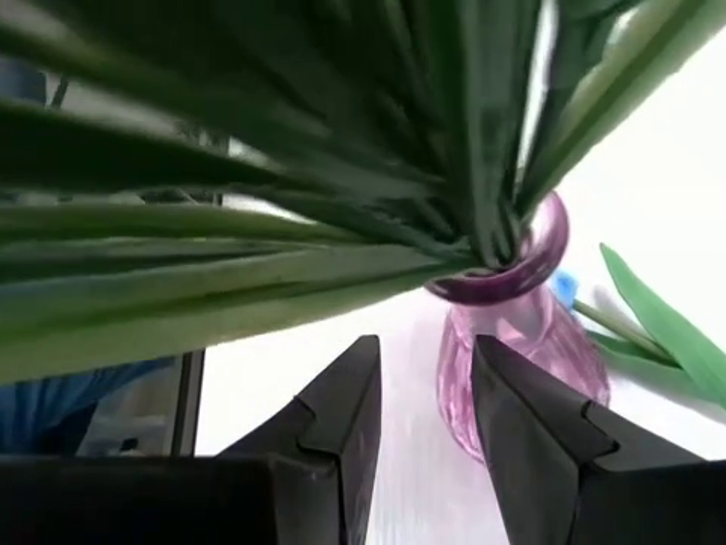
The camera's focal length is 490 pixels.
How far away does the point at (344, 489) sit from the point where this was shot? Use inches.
2.4
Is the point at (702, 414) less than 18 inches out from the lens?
Yes
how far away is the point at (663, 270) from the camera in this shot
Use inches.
8.6
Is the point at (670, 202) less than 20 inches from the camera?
Yes
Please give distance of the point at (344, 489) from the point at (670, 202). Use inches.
9.4
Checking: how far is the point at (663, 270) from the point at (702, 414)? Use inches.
2.6
